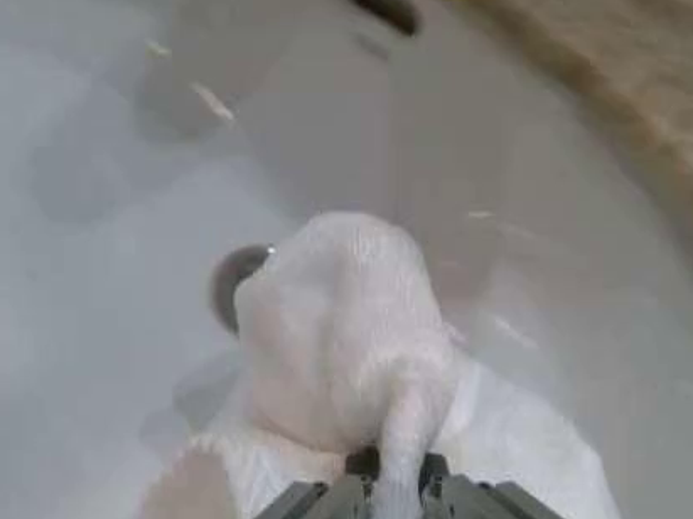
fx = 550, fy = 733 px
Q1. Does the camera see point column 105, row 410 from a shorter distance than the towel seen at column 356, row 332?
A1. no

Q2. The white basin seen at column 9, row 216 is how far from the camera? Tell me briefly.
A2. 305 millimetres from the camera.

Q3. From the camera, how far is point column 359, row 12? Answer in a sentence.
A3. It's about 346 millimetres away.

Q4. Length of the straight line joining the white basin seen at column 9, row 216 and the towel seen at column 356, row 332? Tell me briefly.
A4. Looks like 220 millimetres.

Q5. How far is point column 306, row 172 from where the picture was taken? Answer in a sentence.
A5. It's roughly 381 millimetres from the lens.

